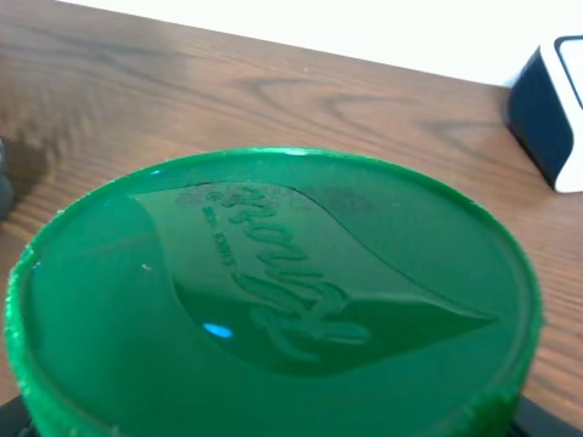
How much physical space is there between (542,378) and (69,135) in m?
0.426

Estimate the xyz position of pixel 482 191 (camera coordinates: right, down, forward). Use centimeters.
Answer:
(16.6, -2.4, 35.3)

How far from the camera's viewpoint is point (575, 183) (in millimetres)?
349

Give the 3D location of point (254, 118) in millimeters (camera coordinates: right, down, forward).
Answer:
(-38, -101, 395)

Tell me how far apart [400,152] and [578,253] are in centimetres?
16.3

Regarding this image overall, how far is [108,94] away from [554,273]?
1.442 ft

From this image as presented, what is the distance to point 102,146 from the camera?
0.357 m

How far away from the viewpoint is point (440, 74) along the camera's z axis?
18.32 inches

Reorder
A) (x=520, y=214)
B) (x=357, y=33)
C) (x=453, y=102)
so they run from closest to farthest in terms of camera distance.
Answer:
(x=520, y=214) → (x=453, y=102) → (x=357, y=33)

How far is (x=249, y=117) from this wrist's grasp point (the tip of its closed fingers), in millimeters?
332

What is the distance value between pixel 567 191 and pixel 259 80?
31.5cm

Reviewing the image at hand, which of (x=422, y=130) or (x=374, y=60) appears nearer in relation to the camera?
(x=422, y=130)

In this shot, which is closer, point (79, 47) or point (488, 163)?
point (488, 163)

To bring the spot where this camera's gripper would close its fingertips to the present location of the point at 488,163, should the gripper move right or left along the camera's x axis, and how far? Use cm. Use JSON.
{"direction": "right", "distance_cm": 18.9}

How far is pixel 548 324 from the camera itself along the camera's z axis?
28.2cm

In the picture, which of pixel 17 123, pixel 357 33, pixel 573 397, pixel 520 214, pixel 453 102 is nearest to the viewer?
pixel 573 397

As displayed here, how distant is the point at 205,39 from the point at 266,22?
7.8 cm

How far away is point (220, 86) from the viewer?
42.5 centimetres

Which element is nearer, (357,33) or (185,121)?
(185,121)

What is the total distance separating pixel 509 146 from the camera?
393 mm

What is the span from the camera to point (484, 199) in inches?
13.65

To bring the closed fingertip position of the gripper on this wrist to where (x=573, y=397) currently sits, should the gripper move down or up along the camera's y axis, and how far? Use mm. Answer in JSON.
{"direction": "down", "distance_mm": 77}

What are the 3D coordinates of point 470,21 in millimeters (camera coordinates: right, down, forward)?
(184, -204, 416)

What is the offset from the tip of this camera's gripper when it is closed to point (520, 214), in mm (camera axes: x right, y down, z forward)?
(198, -37, 246)

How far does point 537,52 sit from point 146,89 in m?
0.372

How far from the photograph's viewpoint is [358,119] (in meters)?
0.403

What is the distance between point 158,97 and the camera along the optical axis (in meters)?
0.407
